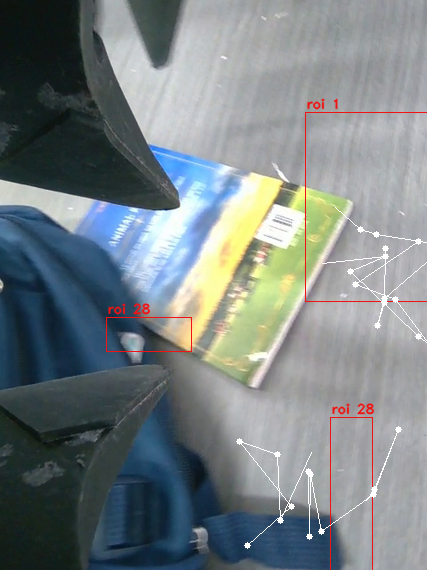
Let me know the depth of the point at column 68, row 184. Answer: 4.6 in
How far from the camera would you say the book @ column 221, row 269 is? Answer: 11.0 in
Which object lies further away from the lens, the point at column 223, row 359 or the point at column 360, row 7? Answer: the point at column 360, row 7
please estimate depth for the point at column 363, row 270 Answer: 10.0 in
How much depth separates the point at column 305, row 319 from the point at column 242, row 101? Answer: 3.6 in
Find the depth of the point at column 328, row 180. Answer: 11.3 in
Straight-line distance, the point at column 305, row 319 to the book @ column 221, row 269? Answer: 2.7 in
